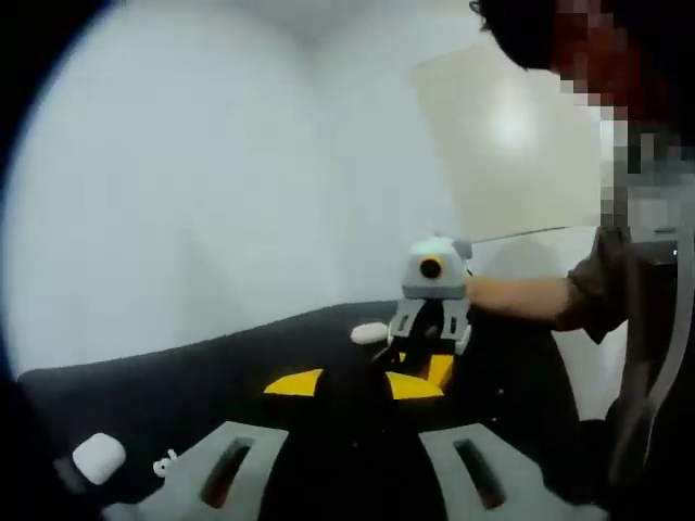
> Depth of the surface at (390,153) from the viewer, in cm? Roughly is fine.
73 centimetres.
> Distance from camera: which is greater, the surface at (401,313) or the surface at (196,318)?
The surface at (196,318).
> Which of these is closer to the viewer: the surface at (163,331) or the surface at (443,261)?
The surface at (443,261).
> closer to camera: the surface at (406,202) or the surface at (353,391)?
The surface at (353,391).
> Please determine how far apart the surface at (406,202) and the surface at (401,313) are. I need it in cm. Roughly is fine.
55 centimetres.
